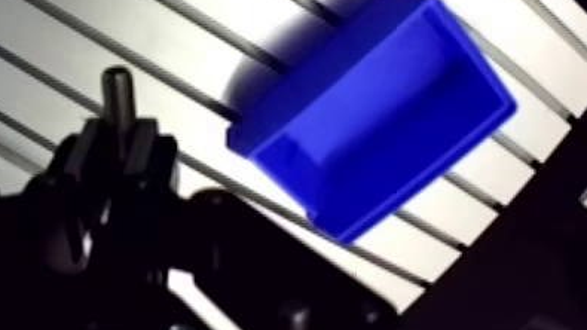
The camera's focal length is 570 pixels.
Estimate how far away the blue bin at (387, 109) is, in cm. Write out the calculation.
Real size: about 12.1 cm
Edges: (312, 47), (429, 182)
Apparent size = sqrt((429 - 312)^2 + (182 - 47)^2) = 179 px
Distance = focal length * real size / apparent size = 570 * 12.1 / 179 = 38.5 cm
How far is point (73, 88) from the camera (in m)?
0.412
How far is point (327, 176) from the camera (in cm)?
42.8
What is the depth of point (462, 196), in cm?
44.3
